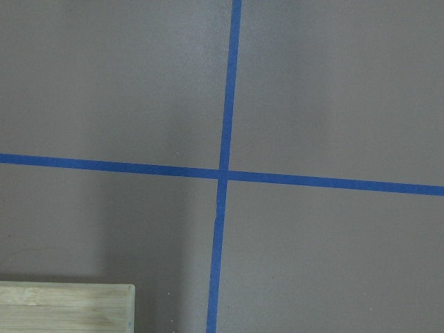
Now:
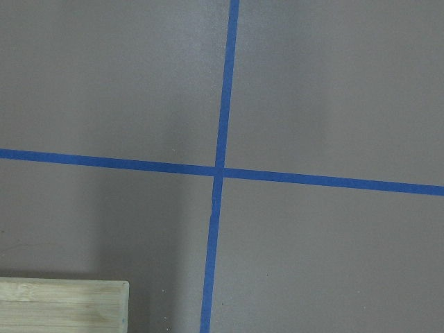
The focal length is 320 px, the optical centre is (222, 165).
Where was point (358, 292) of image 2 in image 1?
[364, 293]
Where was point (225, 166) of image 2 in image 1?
[229, 168]
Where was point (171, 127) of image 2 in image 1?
[174, 131]
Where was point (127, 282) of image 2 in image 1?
[133, 285]
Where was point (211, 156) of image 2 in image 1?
[216, 159]
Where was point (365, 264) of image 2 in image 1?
[371, 266]
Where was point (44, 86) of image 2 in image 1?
[49, 91]
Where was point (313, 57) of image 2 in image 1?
[316, 59]
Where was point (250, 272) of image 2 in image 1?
[255, 274]
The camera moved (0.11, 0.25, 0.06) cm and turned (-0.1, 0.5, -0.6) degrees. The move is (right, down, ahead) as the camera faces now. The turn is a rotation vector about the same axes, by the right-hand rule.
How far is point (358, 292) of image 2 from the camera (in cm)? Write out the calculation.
Match in image 1: (364, 293)
Lens distortion: small
Corrected for the turn = (364, 293) rotated by (0.1, -0.5, 0.6) degrees = (359, 293)
Disparity in x = 359 − 358 = 1 px, too small to triangulate
Estimated depth ≈ 33.8 cm
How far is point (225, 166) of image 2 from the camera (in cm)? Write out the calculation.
Match in image 1: (229, 168)
Lens distortion: small
Corrected for the turn = (229, 168) rotated by (0.1, -0.5, 0.6) degrees = (226, 167)
Disparity in x = 226 − 225 = 1 px, too small to triangulate
Estimated depth ≈ 34.2 cm
